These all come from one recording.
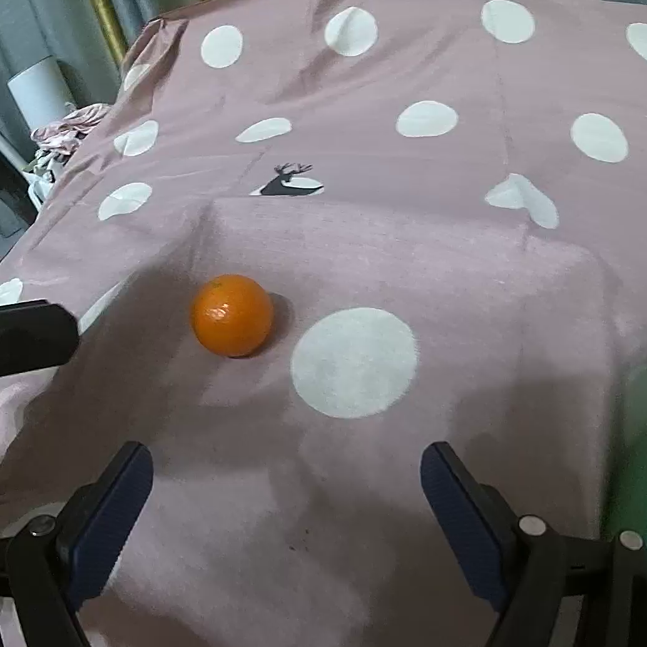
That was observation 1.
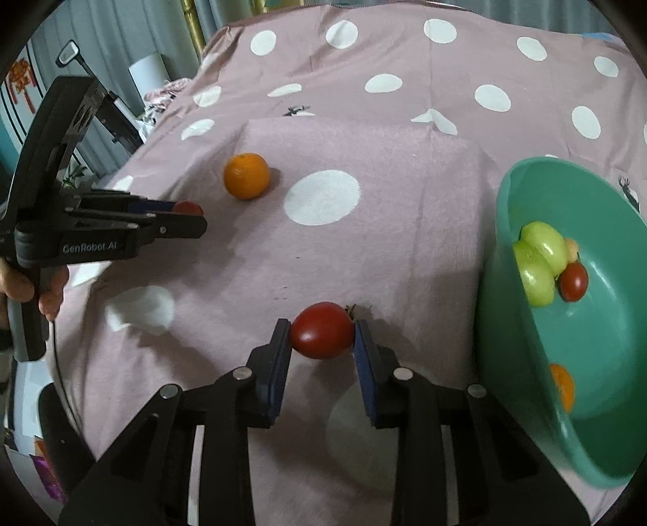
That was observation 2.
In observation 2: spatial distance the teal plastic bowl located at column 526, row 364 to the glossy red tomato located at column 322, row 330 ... 8 cm.
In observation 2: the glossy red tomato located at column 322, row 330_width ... 3 cm.
